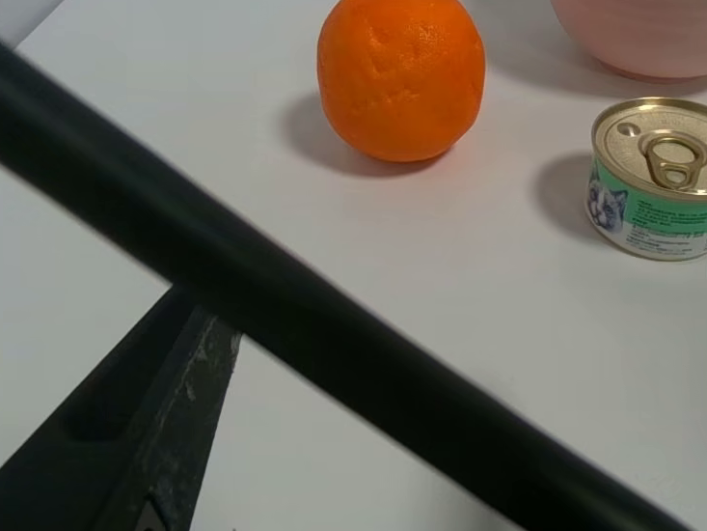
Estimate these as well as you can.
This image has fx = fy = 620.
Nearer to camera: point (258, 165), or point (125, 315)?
point (125, 315)
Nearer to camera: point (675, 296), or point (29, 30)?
point (675, 296)
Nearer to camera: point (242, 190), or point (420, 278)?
point (420, 278)
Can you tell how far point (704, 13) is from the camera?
26.1 centimetres
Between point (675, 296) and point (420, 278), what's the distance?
9.7 centimetres
